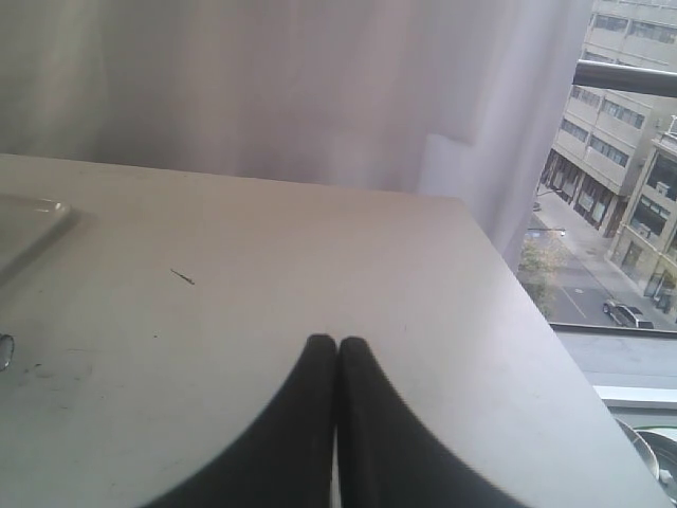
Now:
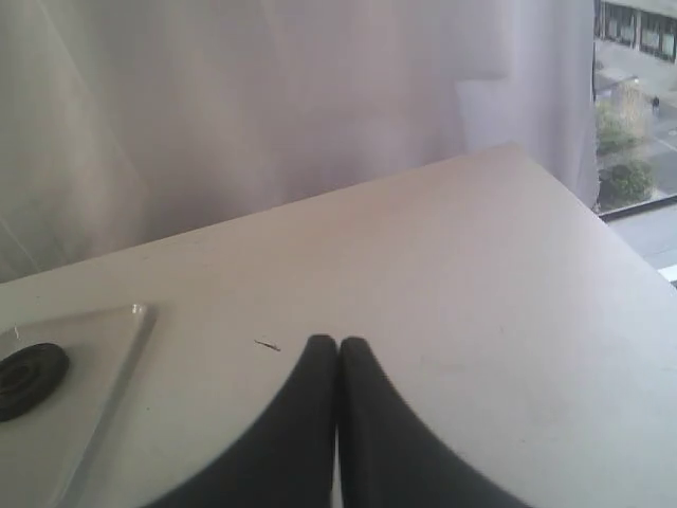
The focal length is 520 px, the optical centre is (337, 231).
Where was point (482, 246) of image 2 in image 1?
[410, 263]
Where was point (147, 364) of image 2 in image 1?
[53, 255]
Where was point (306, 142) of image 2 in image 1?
[280, 130]
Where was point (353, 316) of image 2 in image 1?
[275, 279]
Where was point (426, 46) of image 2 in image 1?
[416, 89]
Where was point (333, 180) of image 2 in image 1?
[291, 176]
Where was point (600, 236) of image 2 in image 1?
[510, 287]
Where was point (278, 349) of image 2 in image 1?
[192, 283]
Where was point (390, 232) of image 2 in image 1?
[331, 228]
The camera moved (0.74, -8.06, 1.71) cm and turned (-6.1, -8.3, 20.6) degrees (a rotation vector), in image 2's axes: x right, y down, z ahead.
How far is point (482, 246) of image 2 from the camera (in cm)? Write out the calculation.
Match in image 1: (410, 263)
Lens distortion: small
With the camera's turn undone = (410, 263) rotated by (6.1, 8.3, -20.6) degrees = (484, 166)
Disparity in y = 166 − 246 = -80 px
Pixels from centre = 166 − 231 = -65 px
Depth = (focal length × move down − pixels from centre × move ahead) ÷ disparity = (520 × (-8.06) − (-65) × 1.71) ÷ (-80) = (-4191.2 − (-111.15)) ÷ (-80) = -4080.05 ÷ (-80) = 51.0 cm
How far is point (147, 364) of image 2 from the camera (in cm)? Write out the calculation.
Match in image 1: (53, 255)
Lens distortion: small
With the camera's turn undone = (53, 255) rotated by (6.1, 8.3, -20.6) degrees = (159, 280)
Disparity in y = 280 − 364 = -84 px
Pixels from centre = 280 − 231 = 49 px
Depth = (focal length × move down − pixels from centre × move ahead) ÷ disparity = (520 × (-8.06) − 49 × 1.71) ÷ (-84) = (-4191.2 − 83.79) ÷ (-84) = -4274.99 ÷ (-84) = 50.9 cm
